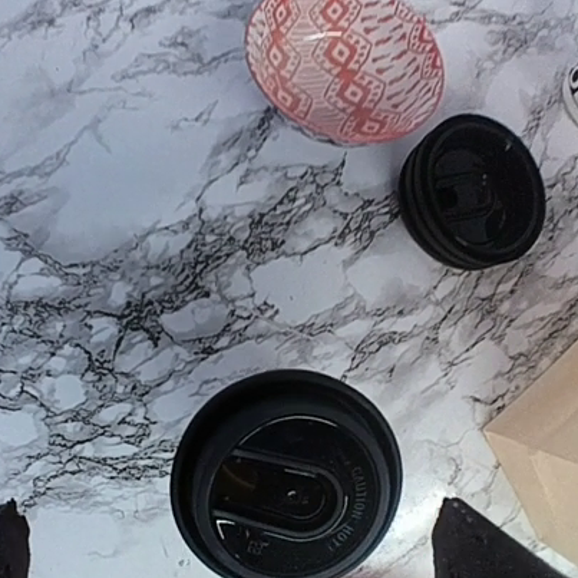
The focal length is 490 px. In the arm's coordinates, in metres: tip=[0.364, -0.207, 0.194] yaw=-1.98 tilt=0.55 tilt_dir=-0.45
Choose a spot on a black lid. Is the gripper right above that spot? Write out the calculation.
Black lid: at (289, 465)
Spot straight below the gripper: (227, 465)
Gap right in the image ≈ 0.021 m
Gap up in the image ≈ -0.002 m
Image right, in the arm's axes = (cos(yaw), sin(yaw)) = (cos(-1.98), sin(-1.98)) = (-0.398, -0.917)
Image up, in the arm's axes = (-sin(yaw), cos(yaw)) = (0.917, -0.398)
Move = gap right * image right + gap up * image up = 0.021 * (-0.398, -0.917) + (-0.002) * (0.917, -0.398) = (-0.010, -0.018) m
New position = tip + move = (0.364, -0.207) + (-0.010, -0.018) = (0.354, -0.225) m
Distance to move = sqrt((-0.010)^2 + (-0.018)^2) = 0.021 m
Lined up (within 0.02 m)? 0.021 >= 0.02, so no
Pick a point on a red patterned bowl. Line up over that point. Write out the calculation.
Red patterned bowl: at (342, 56)
Spot straight below the gripper: (227, 465)
Gap right in the image ≈ 0.082 m
Gap up in the image ≈ 0.225 m
Image right, in the arm's axes = (cos(yaw), sin(yaw)) = (cos(-1.98), sin(-1.98)) = (-0.398, -0.917)
Image up, in the arm's axes = (-sin(yaw), cos(yaw)) = (0.917, -0.398)
Move = gap right * image right + gap up * image up = 0.082 * (-0.398, -0.917) + 0.225 * (0.917, -0.398) = (0.174, -0.165) m
New position = tip + move = (0.364, -0.207) + (0.174, -0.165) = (0.538, -0.372) m
Distance to move = sqrt(0.174^2 + (-0.165)^2) = 0.240 m
Lined up already (within 0.02 m)? 0.240 >= 0.02, so no
